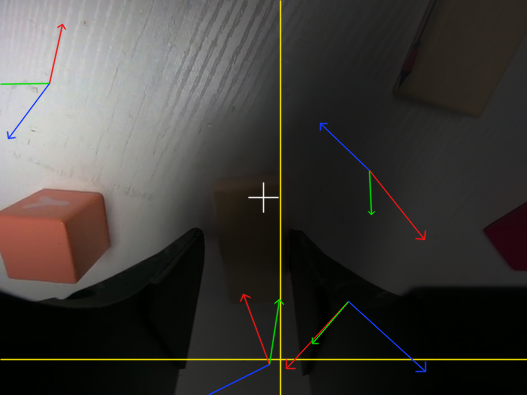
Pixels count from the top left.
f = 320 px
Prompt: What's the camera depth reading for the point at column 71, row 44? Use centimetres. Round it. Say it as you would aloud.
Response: Twelve centimetres

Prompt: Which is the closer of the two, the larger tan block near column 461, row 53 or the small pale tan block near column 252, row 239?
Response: The larger tan block

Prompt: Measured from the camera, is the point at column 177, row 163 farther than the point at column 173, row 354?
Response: Yes

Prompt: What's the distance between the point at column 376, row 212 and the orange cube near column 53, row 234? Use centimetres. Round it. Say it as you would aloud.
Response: Thirteen centimetres

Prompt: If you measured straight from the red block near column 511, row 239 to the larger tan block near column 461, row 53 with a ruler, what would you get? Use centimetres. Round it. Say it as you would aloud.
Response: Eight centimetres

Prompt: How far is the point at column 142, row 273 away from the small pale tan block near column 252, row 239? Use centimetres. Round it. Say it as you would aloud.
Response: Six centimetres

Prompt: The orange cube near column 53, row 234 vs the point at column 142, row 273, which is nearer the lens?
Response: The point at column 142, row 273

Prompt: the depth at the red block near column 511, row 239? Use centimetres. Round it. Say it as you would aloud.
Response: Fourteen centimetres

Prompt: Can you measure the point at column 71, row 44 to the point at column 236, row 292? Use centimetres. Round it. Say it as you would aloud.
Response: Twelve centimetres

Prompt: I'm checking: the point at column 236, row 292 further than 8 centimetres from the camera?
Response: Yes

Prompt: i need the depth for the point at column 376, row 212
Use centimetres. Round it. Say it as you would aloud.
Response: Fourteen centimetres

